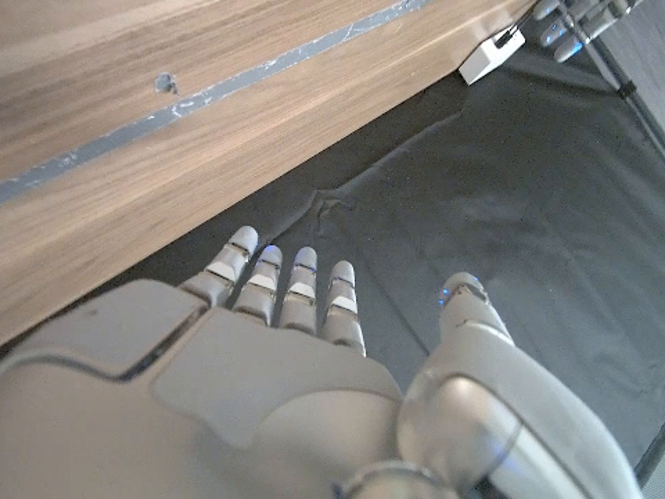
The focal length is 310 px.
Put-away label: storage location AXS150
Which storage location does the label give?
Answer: Location AXS150
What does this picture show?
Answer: A grey robotic hand reaches over a dark, wrinkled sheet beside a wood-grain surface, with a small white object and part of another robotic hand near the top right.
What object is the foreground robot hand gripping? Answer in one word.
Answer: Nothing
What depth would a depth sensor at the camera report for the dark cloth @ (x=499, y=182)? A rough figure will do.
Answer: 66 cm.
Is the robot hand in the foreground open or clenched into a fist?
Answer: The robot hand is open, with its fingers extended.
Determine whether the spot at (x=565, y=229) is positioned farther from the camera than the spot at (x=13, y=187).
Answer: Yep.
